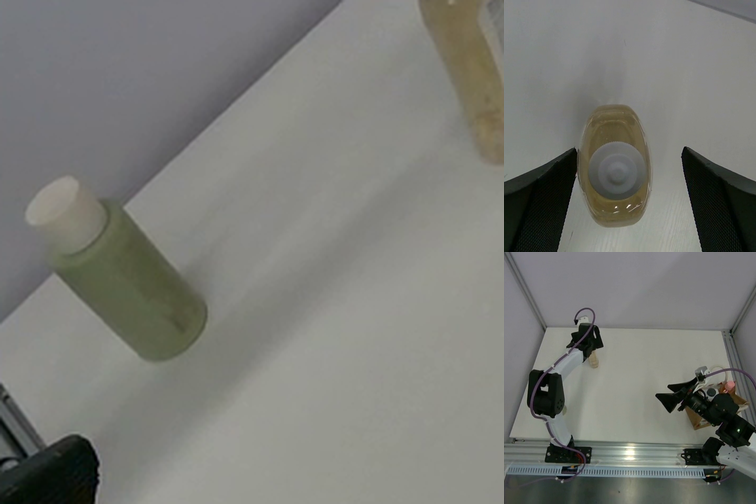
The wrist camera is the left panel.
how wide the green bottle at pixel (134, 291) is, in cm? Just about 7 centimetres.
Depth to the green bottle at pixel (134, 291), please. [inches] Maybe 24 inches.
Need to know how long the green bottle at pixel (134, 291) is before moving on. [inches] 6 inches end to end.
